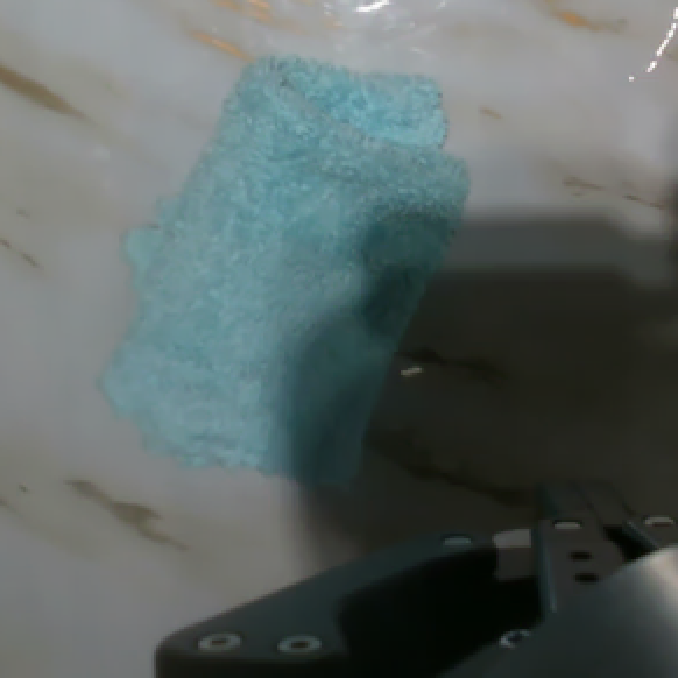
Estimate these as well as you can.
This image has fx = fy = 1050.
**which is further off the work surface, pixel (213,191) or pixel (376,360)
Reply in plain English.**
The one that's higher is pixel (213,191).

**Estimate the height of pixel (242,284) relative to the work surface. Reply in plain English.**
Pixel (242,284) is 4.3cm above the work surface.

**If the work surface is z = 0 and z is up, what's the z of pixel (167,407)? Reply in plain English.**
Relative to the work surface, the height of pixel (167,407) is 3.2cm.

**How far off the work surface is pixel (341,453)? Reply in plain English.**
Pixel (341,453) is 1.5cm above the work surface.

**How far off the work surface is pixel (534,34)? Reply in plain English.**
Relative to the work surface, the height of pixel (534,34) is 0.0cm.

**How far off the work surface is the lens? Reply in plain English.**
The camera is 41.4cm above the work surface.

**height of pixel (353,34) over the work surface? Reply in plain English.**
Measured up from the work surface, pixel (353,34) is at 0.0cm.

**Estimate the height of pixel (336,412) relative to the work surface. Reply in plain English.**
Relative to the work surface, the height of pixel (336,412) is 2.1cm.

